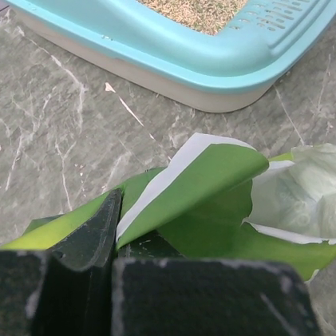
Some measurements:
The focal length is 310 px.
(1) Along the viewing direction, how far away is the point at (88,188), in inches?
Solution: 14.9 in
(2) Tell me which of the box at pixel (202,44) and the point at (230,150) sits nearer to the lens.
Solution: The point at (230,150)
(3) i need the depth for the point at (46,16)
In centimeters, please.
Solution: 37.7 cm
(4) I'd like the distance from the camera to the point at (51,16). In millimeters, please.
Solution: 376 mm
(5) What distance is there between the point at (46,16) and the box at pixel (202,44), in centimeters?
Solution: 21.2 cm
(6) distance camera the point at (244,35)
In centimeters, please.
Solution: 31.0 cm
